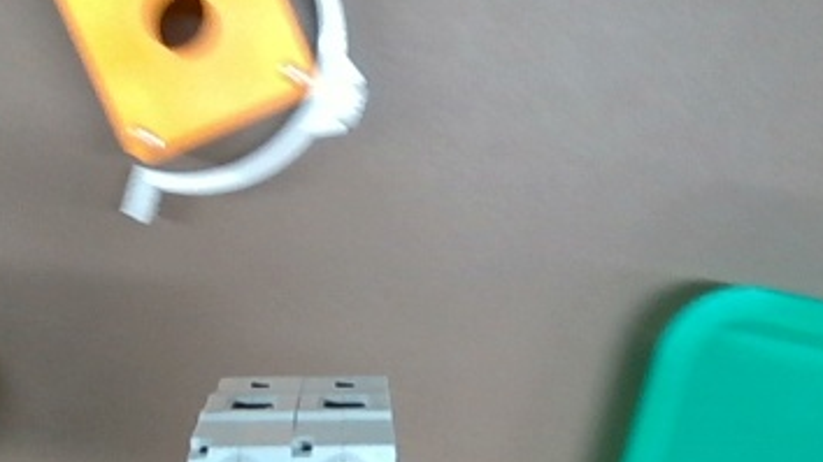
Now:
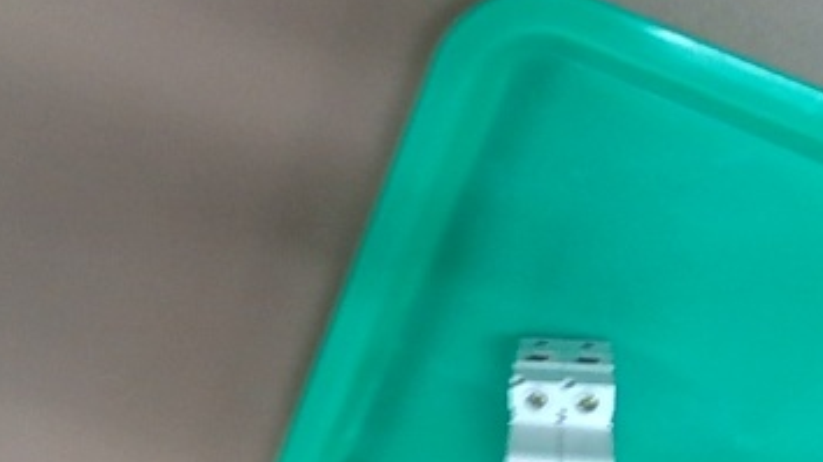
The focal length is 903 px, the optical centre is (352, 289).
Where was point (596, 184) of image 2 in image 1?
[765, 418]
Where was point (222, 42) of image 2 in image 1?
[447, 361]
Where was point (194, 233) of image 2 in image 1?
out of view
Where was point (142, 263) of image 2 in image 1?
out of view
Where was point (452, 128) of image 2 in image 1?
[675, 401]
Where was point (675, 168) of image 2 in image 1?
[821, 394]
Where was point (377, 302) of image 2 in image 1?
out of view
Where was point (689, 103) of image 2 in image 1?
out of view
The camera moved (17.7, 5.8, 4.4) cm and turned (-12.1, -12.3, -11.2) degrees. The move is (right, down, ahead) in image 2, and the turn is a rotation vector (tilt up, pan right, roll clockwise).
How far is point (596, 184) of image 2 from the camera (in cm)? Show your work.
Same point in image 1: (765, 418)
Lens distortion: small
Corrected for the turn = (765, 418) rotated by (12.1, 12.3, 11.2) degrees = (998, 338)
Parallax in x = 998 − 596 = 402 px
Pixels from centre = 998 − 352 = 646 px
Depth = (focal length × move right − pixels from centre × move ahead) ÷ parallax = (903 × 17.7 − 646 × 4.4) ÷ 402 = (15983.1 − 2842.4) ÷ 402 = 13140.7 ÷ 402 = 32.7 cm
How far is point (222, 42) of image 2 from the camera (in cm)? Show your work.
Same point in image 1: (447, 361)
Lens distortion: small
Corrected for the turn = (447, 361) rotated by (12.1, 12.3, 11.2) degrees = (653, 207)
Parallax in x = 653 − 222 = 431 px
Pixels from centre = 653 − 352 = 301 px
Depth = (focal length × move right − pixels from centre × move ahead) ÷ parallax = (903 × 17.7 − 301 × 4.4) ÷ 431 = (15983.1 − 1324.4) ÷ 431 = 14658.7 ÷ 431 = 34.0 cm
